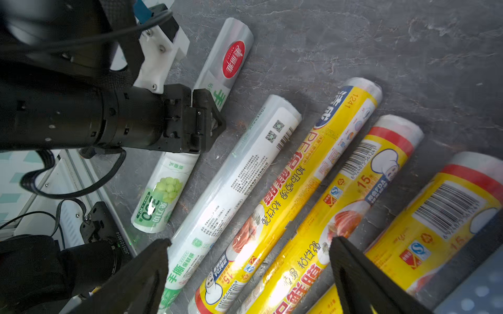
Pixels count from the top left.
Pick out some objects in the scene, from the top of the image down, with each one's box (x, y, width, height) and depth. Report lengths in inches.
white plastic bag roll: [131, 18, 123, 215]; 9.9 in
yellow plastic wrap roll: [188, 78, 194, 236]; 7.1 in
white plastic bag roll: [159, 95, 143, 218]; 7.8 in
yellow plastic wrap roll: [238, 115, 185, 199]; 6.4 in

